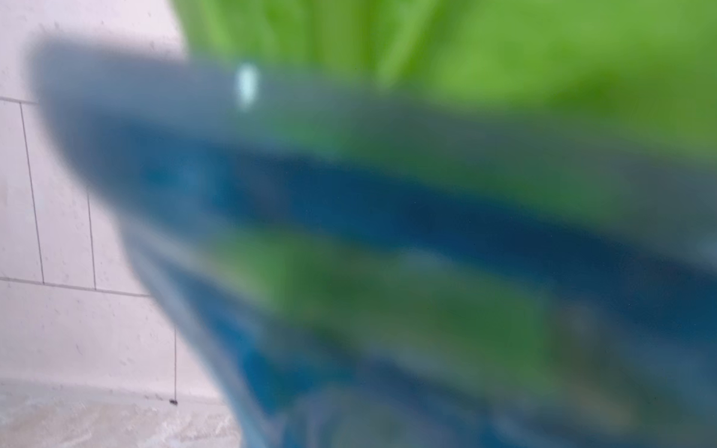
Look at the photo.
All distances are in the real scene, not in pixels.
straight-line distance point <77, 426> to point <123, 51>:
24.7 centimetres
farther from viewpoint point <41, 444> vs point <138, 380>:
point <138, 380>
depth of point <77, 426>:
28.9 centimetres
